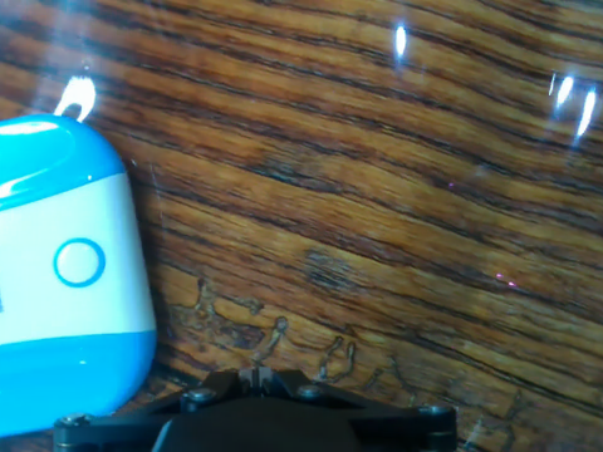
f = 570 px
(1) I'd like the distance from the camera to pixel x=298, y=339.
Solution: 323 mm.
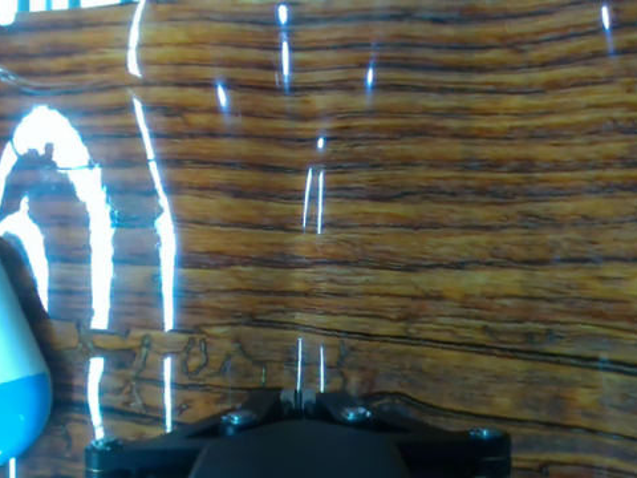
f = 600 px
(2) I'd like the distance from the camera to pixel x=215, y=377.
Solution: 402 mm.
